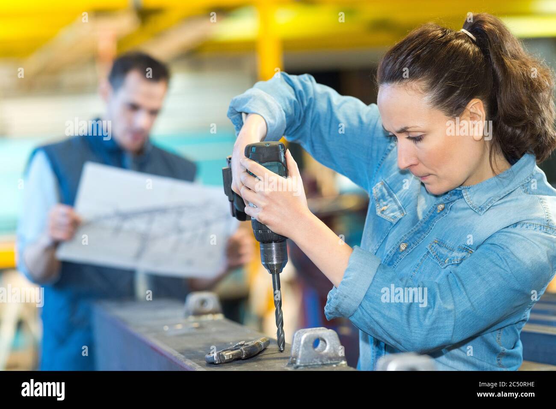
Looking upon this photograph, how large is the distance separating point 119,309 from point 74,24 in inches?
109

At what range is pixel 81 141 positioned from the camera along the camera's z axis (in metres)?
2.30

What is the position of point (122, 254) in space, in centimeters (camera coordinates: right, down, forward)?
(-55, 18, 218)

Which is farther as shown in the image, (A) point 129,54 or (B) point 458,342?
(A) point 129,54

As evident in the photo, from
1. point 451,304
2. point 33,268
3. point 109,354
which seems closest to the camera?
point 451,304

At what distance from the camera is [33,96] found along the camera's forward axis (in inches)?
199

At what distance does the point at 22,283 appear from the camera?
4359 mm

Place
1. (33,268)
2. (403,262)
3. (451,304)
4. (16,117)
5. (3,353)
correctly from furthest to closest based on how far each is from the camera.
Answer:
(16,117) > (3,353) > (33,268) > (403,262) > (451,304)

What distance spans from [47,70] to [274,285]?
4.49m

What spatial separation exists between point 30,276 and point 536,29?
15.5 ft

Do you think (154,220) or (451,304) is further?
(154,220)

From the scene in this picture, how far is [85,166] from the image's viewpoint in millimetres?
2188

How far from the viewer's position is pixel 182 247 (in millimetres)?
2305

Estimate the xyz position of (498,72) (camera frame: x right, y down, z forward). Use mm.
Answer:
(383, -230, 1072)

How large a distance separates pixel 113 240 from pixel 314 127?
1098mm

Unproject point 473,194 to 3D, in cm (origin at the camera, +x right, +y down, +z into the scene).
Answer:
(34, -2, 108)

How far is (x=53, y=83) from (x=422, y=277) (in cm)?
467

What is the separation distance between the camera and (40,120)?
16.4 feet

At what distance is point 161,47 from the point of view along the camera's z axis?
14.8ft

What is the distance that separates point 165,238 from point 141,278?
0.56ft

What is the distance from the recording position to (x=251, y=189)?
1015 mm

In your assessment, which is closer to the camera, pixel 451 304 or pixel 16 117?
pixel 451 304

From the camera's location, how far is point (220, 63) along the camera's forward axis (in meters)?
5.14
